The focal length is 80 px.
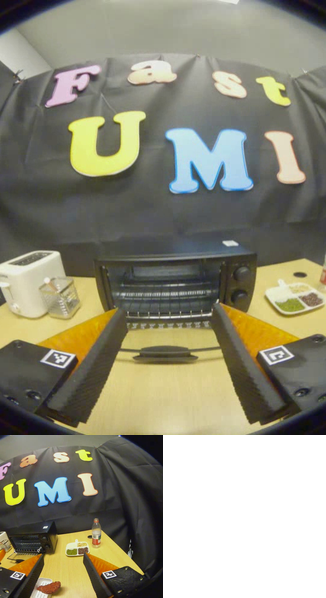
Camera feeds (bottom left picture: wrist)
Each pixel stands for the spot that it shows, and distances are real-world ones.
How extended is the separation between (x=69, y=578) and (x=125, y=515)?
81.4 centimetres

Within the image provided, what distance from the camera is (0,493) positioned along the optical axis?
0.544 m

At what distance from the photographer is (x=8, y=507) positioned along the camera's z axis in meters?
0.604

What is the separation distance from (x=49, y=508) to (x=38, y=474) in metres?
0.461

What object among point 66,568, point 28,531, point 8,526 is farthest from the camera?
point 8,526

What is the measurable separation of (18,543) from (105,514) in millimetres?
853

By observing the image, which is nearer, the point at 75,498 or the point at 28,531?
the point at 28,531

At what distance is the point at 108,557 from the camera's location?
0.379 m

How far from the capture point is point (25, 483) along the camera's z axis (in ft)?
2.075

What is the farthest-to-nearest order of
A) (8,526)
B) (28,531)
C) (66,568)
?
1. (8,526)
2. (28,531)
3. (66,568)

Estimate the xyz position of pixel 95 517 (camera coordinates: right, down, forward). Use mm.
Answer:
(146, 6, 799)

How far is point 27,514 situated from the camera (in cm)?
67.3

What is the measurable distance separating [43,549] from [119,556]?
0.471m

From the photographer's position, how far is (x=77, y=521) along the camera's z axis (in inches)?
30.37

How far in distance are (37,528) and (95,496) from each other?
0.634m

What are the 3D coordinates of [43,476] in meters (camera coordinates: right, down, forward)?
(-0.367, -0.494, 0.672)

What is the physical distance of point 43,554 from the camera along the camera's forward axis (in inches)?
16.72

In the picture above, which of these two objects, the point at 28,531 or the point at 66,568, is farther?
the point at 28,531

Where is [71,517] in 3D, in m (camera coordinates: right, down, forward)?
(-0.098, 0.015, 0.760)

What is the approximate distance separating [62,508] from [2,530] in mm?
807

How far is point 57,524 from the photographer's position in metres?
0.742

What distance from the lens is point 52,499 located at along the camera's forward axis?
0.717 meters
